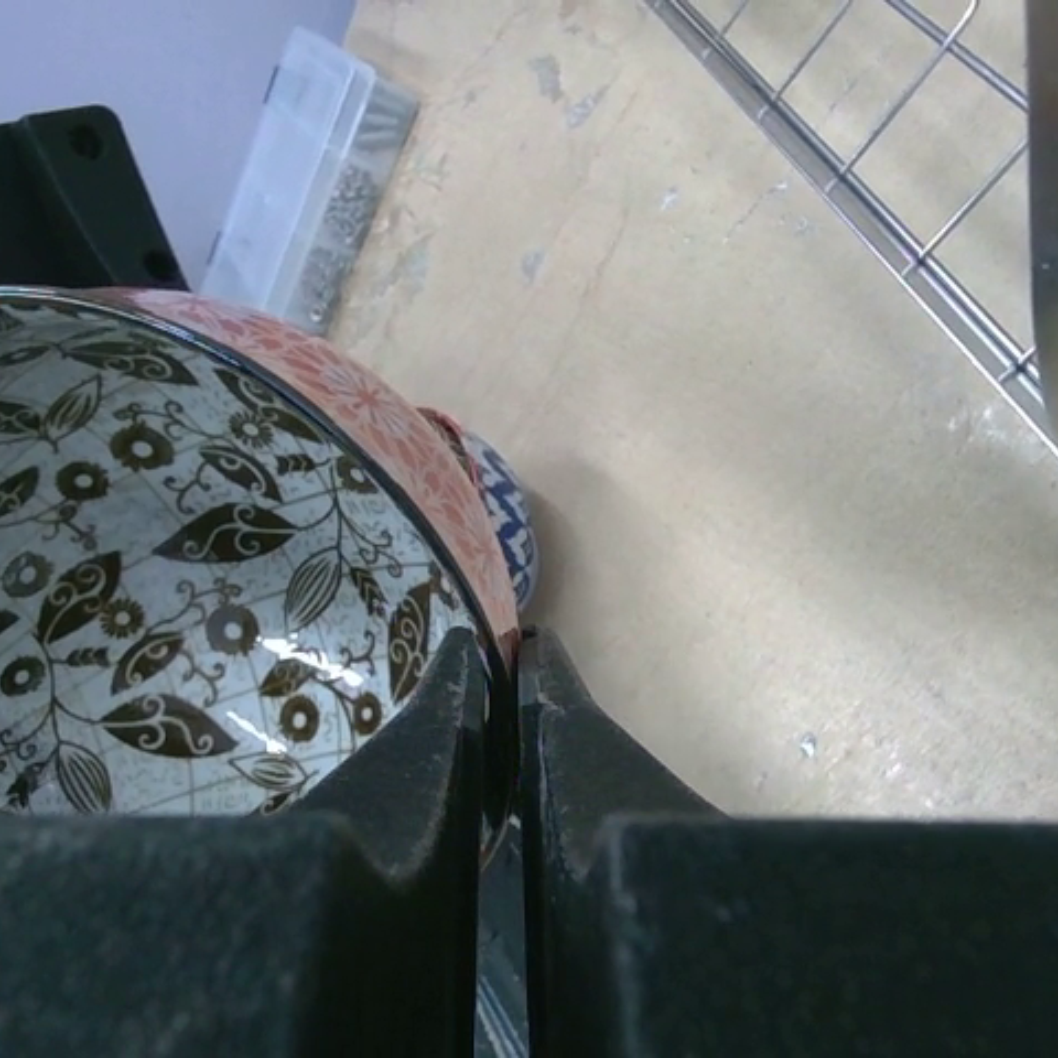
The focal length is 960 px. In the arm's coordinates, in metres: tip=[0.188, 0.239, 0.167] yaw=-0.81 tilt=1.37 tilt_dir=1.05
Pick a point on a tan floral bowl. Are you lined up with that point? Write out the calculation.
Tan floral bowl: pixel (155, 541)
Going straight down, the gripper lands at: (1013, 719)
Gap right in the image ≈ -0.056 m
Gap up in the image ≈ 0.024 m
Image right, in the arm's axes = (cos(yaw), sin(yaw)) = (cos(-0.81), sin(-0.81)) = (0.689, -0.724)
Image up, in the arm's axes = (-sin(yaw), cos(yaw)) = (0.724, 0.689)
Move = gap right · image right + gap up · image up = -0.056 · (0.689, -0.724) + 0.024 · (0.724, 0.689) = (-0.021, 0.057) m
Goal = tip + move = (0.188, 0.239) + (-0.021, 0.057) = (0.167, 0.296) m
Distance to move = √((-0.021)² + 0.057²) = 0.061 m
Lined up (within 0.02 m)? 0.061 ≥ 0.02, so no
